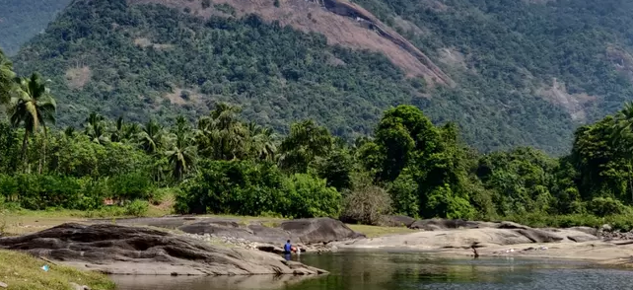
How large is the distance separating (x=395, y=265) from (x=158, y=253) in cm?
1778

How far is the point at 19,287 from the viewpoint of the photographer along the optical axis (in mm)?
29738

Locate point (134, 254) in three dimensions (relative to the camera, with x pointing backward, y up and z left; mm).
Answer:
(-41619, -5507, 9132)

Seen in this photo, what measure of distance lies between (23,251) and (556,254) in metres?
41.8

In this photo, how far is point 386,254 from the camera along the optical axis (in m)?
67.1

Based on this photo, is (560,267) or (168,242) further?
(560,267)

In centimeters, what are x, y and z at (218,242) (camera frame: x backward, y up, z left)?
(-4885, -568, 577)

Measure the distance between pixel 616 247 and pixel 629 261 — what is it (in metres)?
12.3

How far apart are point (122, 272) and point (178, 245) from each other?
4.05 meters

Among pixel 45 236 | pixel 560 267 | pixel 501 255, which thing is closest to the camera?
pixel 45 236

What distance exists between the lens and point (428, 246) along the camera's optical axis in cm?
7762

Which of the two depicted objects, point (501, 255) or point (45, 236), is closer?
point (45, 236)

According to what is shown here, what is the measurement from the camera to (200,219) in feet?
243

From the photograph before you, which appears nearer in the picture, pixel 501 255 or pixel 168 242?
pixel 168 242

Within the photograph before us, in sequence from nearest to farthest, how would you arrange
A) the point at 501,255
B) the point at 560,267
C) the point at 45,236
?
1. the point at 45,236
2. the point at 560,267
3. the point at 501,255

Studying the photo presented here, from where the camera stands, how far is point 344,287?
3822 cm

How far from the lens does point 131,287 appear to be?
3516 centimetres

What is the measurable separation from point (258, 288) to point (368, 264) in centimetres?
1915

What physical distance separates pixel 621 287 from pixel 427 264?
18939 millimetres

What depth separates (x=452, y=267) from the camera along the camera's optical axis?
173 feet

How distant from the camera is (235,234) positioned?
6883 cm

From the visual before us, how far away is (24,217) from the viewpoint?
70237 mm

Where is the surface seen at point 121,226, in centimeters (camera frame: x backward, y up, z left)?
(-4322, -423, 1015)
